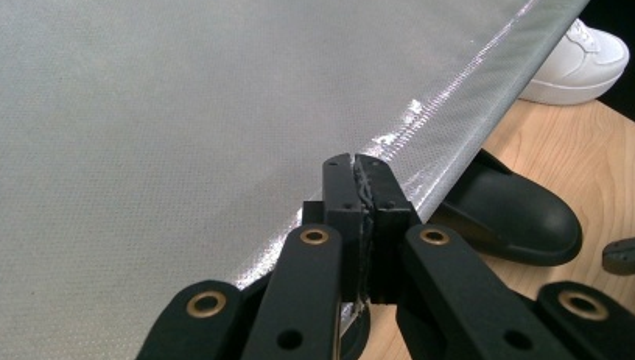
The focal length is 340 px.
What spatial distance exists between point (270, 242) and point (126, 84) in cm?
10.4

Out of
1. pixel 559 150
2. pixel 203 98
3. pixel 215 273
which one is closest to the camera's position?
pixel 215 273

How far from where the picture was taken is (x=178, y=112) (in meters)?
0.149

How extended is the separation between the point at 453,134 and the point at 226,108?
9.8cm

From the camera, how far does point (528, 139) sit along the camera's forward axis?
1.342ft

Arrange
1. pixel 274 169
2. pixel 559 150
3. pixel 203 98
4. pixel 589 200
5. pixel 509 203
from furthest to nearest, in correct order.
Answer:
pixel 559 150 → pixel 589 200 → pixel 509 203 → pixel 203 98 → pixel 274 169

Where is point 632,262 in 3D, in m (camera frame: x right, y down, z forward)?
(0.237, 0.062, 0.251)

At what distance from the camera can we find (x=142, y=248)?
10.8 centimetres

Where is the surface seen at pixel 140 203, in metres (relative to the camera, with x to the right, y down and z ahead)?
(-0.062, 0.008, 0.118)

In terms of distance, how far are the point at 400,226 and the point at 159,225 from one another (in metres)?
0.081

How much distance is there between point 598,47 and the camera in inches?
16.33

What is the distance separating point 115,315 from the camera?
97mm

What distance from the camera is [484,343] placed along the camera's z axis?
45mm

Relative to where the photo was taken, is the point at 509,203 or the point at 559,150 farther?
the point at 559,150

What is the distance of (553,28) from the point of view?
172 mm

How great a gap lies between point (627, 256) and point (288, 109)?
0.281 m

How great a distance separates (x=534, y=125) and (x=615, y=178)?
0.352 feet

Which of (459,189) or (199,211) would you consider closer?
(199,211)

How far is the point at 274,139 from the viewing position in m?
0.146

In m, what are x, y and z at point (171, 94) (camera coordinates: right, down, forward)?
(-0.067, -0.039, 0.155)

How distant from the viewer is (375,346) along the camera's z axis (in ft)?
0.884

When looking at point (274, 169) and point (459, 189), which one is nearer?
point (274, 169)

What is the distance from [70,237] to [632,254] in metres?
0.350
